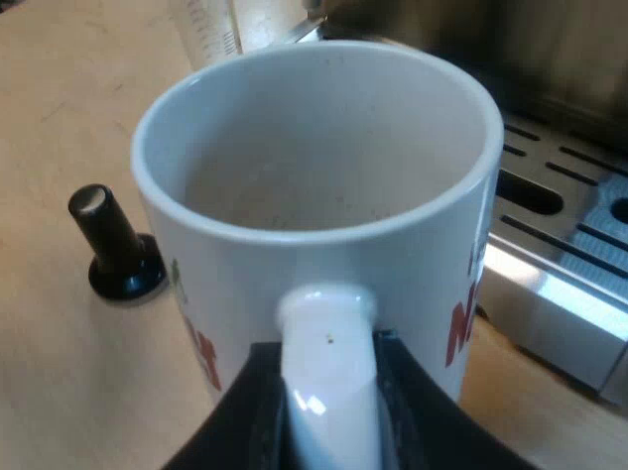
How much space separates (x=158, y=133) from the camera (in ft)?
0.467

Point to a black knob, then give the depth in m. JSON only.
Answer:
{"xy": [112, 244], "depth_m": 0.355}

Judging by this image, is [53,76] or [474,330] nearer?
[474,330]

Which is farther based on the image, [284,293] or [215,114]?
[215,114]

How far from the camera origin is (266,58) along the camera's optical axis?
0.161 meters

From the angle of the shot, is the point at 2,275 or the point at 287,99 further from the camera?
the point at 2,275

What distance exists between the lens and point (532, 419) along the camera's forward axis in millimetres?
303

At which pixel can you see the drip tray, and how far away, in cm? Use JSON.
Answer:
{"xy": [561, 244], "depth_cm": 30.4}

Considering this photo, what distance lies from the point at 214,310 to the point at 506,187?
0.250 meters

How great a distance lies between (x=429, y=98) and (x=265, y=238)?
73 millimetres

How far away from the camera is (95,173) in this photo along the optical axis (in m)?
0.466

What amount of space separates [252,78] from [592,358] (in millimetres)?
213

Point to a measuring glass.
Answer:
(208, 26)

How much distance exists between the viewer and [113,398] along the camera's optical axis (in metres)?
0.336

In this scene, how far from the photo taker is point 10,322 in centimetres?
38.0

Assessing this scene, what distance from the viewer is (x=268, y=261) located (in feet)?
0.366

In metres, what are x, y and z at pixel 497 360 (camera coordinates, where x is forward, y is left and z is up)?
(0.327, -0.099, -0.068)

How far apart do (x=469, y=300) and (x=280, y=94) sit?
74 millimetres

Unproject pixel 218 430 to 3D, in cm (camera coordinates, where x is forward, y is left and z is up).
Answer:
(8.0, 1.2, -2.6)

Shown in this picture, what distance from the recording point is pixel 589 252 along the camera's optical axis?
0.298 m

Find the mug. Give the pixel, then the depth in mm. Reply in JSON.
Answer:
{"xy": [313, 165], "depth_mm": 179}
